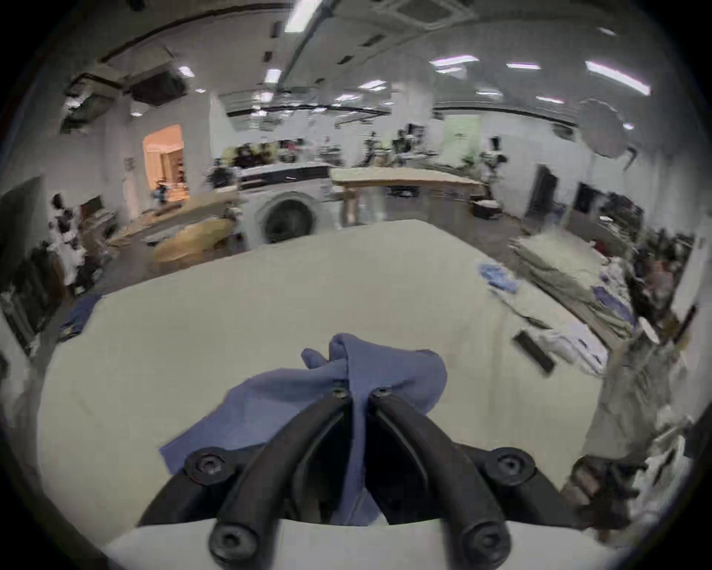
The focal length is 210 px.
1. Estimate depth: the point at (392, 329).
0.47 m
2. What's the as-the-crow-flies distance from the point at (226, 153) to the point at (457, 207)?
6.52 m
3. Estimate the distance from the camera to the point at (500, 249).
2.25 m
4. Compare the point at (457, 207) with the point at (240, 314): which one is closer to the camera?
the point at (240, 314)
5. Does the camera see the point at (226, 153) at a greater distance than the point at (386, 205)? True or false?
true
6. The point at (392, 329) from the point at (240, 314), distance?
0.39 m
